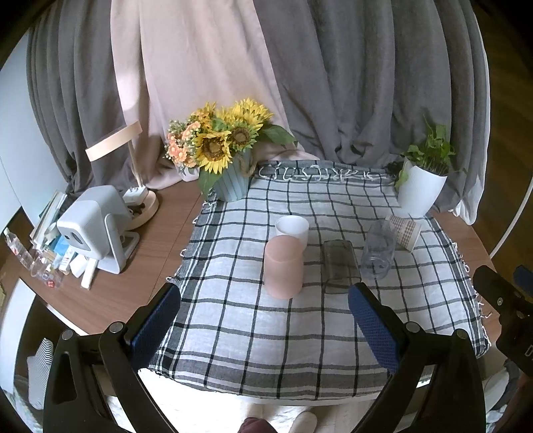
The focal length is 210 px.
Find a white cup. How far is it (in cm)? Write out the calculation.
Position in the image: (292, 227)
Edge pixels: (277, 219), (308, 235)
Apparent span = √((308 − 277)² + (235 − 219)²) = 35 px
Actual span ≈ 7.1 cm
Depth = focal length × actual span ÷ apparent span = 210 × 7.1 ÷ 35 = 42.6 cm
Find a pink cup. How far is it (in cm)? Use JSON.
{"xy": [283, 266], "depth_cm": 29.7}
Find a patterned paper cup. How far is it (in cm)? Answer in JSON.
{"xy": [404, 231], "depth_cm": 38.0}
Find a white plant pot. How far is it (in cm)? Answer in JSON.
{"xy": [420, 189], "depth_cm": 41.8}
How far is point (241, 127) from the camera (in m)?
0.403
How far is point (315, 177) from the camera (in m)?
0.628
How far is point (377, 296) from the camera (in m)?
0.333
